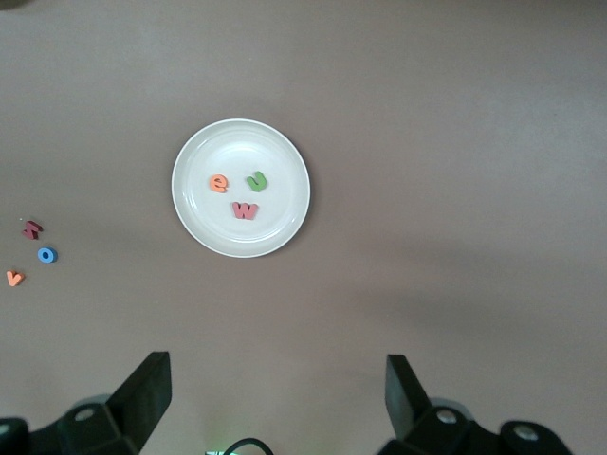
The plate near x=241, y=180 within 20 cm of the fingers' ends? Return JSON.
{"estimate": false}
